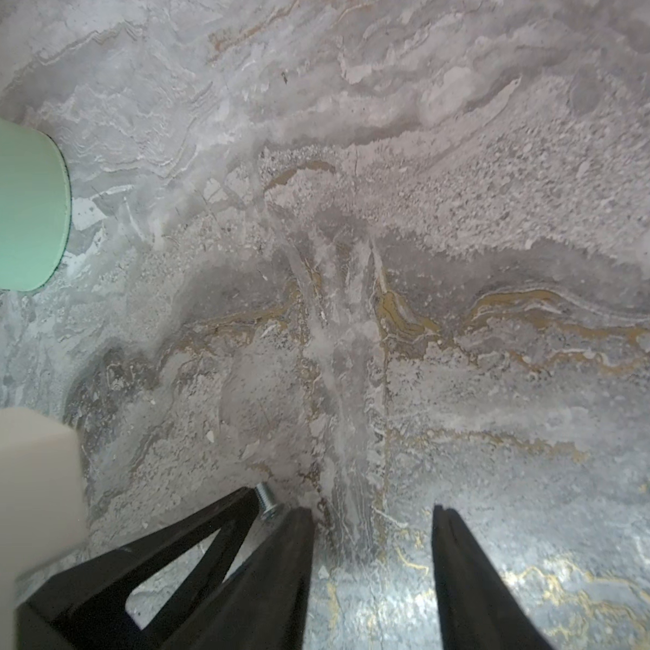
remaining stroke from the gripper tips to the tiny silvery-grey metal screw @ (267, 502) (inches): 2.5
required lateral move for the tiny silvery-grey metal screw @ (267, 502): left
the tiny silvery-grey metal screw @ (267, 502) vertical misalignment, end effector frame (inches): 2.8 down
